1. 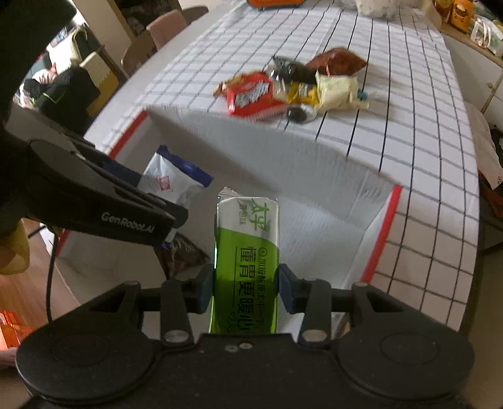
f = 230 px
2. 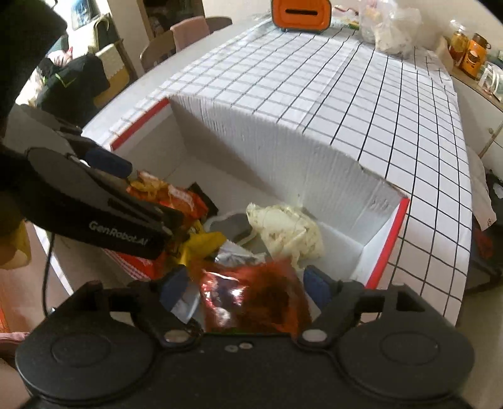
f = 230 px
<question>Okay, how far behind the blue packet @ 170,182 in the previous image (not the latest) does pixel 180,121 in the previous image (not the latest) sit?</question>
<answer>Relative to the blue packet @ 170,182 in the previous image (not the latest), pixel 180,121 in the previous image (not the latest) is further back by 5.0 cm.</answer>
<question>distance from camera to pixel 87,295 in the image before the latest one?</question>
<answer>Pixel 87,295 in the image before the latest one lies at roughly 18.9 cm from the camera.</answer>
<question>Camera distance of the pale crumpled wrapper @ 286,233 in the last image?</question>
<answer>From the lens, the pale crumpled wrapper @ 286,233 in the last image is about 21.0 cm away.</answer>
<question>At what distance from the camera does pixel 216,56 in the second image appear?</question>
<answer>In camera coordinates, pixel 216,56 in the second image has a depth of 50.6 cm.</answer>
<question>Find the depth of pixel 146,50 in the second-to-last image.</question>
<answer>The camera is separated from pixel 146,50 in the second-to-last image by 64.1 cm.</answer>
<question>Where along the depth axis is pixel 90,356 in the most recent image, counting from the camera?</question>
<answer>The z-distance from the camera to pixel 90,356 in the most recent image is 4.0 cm.</answer>
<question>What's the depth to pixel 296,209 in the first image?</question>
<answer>Pixel 296,209 in the first image has a depth from the camera of 26.2 cm.</answer>
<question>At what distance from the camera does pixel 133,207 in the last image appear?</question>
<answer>Seen from the camera, pixel 133,207 in the last image lies at a depth of 11.3 cm.</answer>
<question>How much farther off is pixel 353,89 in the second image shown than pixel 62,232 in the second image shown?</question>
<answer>Compared with pixel 62,232 in the second image shown, pixel 353,89 in the second image shown is farther from the lens by 31.5 cm.</answer>
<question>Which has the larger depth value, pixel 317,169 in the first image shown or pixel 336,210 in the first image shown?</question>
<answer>Ranking pixel 317,169 in the first image shown and pixel 336,210 in the first image shown by depth, the farther comes out as pixel 336,210 in the first image shown.</answer>
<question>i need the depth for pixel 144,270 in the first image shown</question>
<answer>Seen from the camera, pixel 144,270 in the first image shown lies at a depth of 27.6 cm.</answer>
